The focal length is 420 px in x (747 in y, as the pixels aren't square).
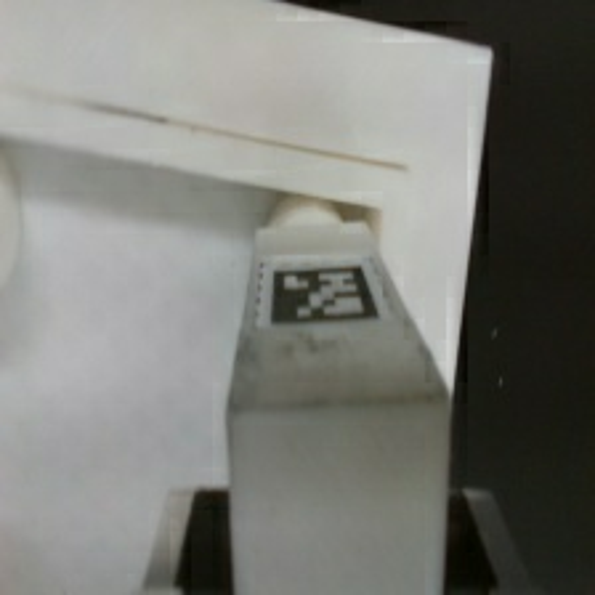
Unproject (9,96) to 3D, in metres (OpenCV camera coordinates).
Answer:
(-0.080, -0.030, 0.114)

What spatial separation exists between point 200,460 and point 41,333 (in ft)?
0.20

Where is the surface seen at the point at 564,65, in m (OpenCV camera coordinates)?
(0.090, -0.044, 0.145)

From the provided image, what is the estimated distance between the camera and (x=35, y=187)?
0.14 m

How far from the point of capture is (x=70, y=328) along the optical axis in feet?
0.50

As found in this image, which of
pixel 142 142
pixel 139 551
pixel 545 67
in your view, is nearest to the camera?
pixel 142 142

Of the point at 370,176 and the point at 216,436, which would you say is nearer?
the point at 370,176

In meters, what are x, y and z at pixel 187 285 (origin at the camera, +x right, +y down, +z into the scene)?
(-0.041, -0.001, 0.150)

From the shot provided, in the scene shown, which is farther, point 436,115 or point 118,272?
point 118,272

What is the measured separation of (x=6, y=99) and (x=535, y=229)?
17.1cm

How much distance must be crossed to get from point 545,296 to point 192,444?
137mm

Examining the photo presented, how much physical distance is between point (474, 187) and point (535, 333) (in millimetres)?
61

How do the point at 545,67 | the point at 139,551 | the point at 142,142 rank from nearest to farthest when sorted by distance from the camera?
the point at 142,142 < the point at 545,67 < the point at 139,551

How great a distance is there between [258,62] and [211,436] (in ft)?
0.27

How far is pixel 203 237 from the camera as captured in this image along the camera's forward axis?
14.8cm

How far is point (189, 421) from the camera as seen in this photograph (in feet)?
0.52

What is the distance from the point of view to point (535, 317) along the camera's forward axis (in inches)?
6.27

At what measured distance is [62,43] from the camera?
0.11m

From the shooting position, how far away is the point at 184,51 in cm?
11.4

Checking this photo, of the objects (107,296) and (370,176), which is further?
(107,296)

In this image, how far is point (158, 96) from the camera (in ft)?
0.38

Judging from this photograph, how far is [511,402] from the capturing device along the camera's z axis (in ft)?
0.54

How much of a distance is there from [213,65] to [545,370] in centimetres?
13.8
